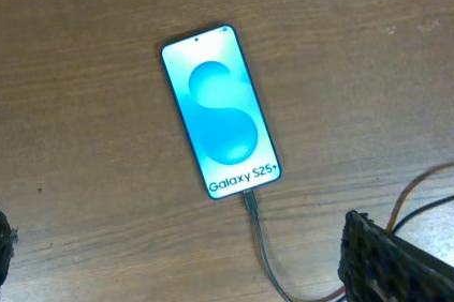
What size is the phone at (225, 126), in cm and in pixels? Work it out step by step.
Real span ≈ 15.7 cm
Endpoints: (195, 36), (247, 189)
Span in the image = √((247 - 195)² + (189 - 36)²) = 162 px
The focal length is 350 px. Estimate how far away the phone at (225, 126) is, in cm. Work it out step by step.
Depth = focal length × real span / span in the image = 350 × 15.7 / 162 = 33.9 cm
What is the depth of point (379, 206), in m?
0.35
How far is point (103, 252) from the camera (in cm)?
35.1
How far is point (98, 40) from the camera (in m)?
0.34
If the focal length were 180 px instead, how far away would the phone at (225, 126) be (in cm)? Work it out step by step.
Depth = focal length × real span / span in the image = 180 × 15.7 / 162 = 17.4 cm
